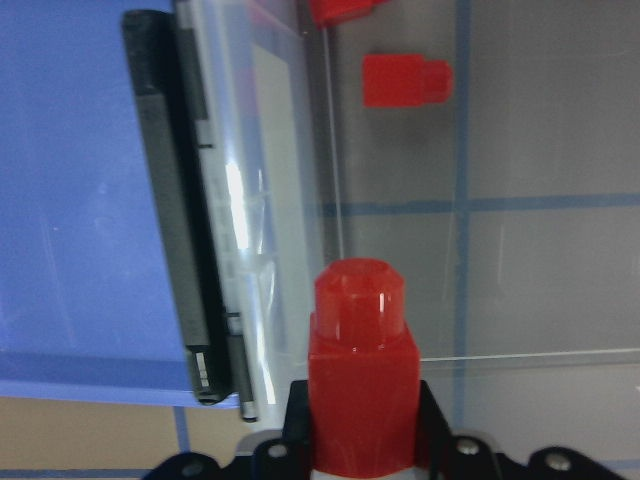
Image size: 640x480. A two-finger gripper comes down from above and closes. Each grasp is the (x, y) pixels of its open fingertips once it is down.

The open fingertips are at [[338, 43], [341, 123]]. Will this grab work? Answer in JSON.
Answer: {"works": false, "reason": "slips"}

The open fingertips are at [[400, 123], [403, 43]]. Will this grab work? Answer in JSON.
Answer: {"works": true}

